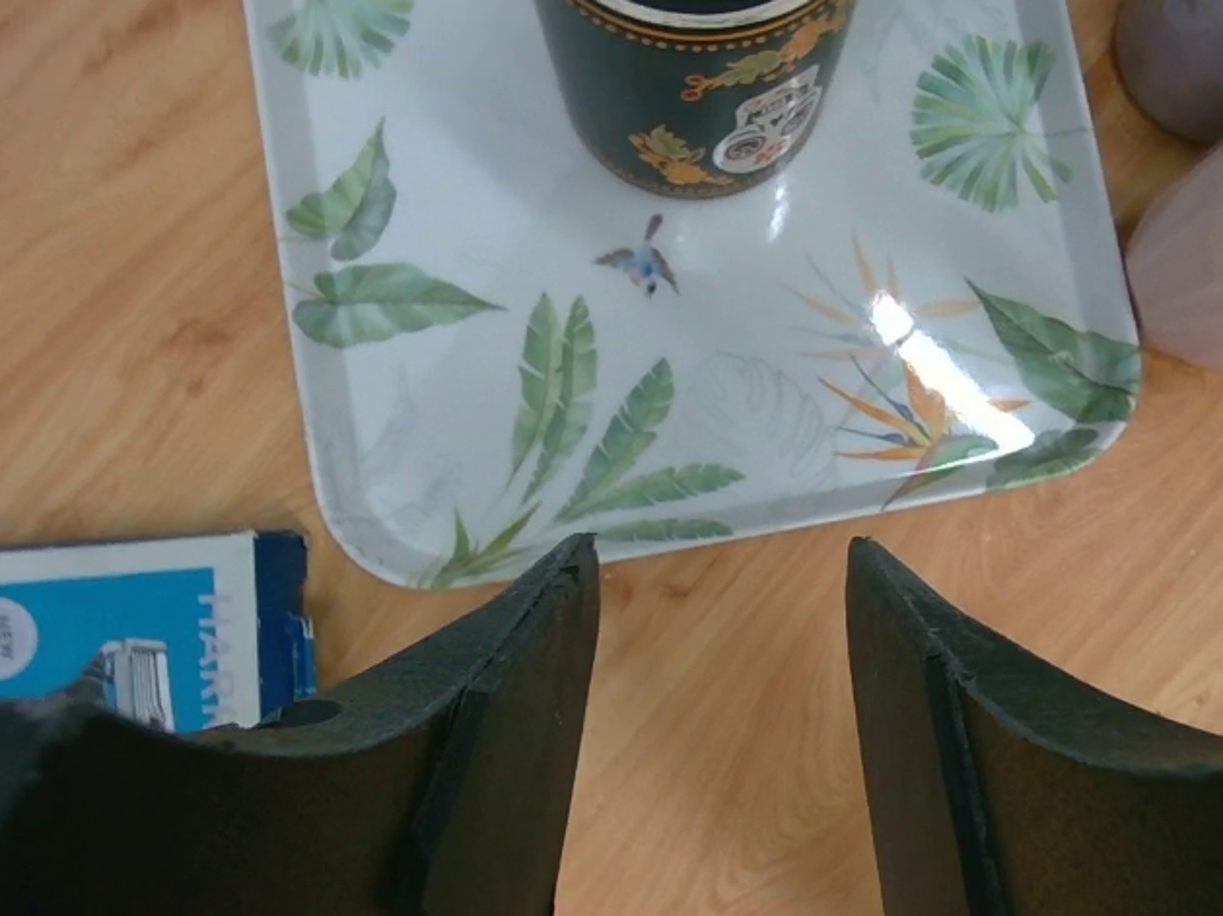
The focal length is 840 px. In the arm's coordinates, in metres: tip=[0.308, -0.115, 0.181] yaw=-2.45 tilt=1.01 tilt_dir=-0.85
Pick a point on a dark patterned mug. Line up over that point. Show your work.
Dark patterned mug: pixel (693, 61)
Going straight down, the gripper lands at: (740, 555)
Error right in the image ≈ -0.012 m
Error up in the image ≈ 0.130 m
Image right, in the arm's axes = (cos(yaw), sin(yaw)) = (cos(-2.45), sin(-2.45)) = (-0.770, -0.638)
Image up, in the arm's axes = (-sin(yaw), cos(yaw)) = (0.638, -0.770)
Move = error right · image right + error up · image up = -0.012 · (-0.770, -0.638) + 0.130 · (0.638, -0.770) = (0.092, -0.092) m
Target = tip + move = (0.308, -0.115) + (0.092, -0.092) = (0.400, -0.207) m
Length of the move = √(0.092² + (-0.092)²) = 0.130 m
Already lined up (within 0.02 m)? 0.130 ≥ 0.02, so no
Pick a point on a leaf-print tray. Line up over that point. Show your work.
Leaf-print tray: pixel (607, 360)
Going straight down, the gripper lands at: (740, 555)
Error right in the image ≈ -0.051 m
Error up in the image ≈ 0.073 m
Image right, in the arm's axes = (cos(yaw), sin(yaw)) = (cos(-2.45), sin(-2.45)) = (-0.770, -0.638)
Image up, in the arm's axes = (-sin(yaw), cos(yaw)) = (0.638, -0.770)
Move = error right · image right + error up · image up = -0.051 · (-0.770, -0.638) + 0.073 · (0.638, -0.770) = (0.086, -0.024) m
Target = tip + move = (0.308, -0.115) + (0.086, -0.024) = (0.394, -0.139) m
Length of the move = √(0.086² + (-0.024)²) = 0.089 m
Already lined up (within 0.02 m)? 0.089 ≥ 0.02, so no
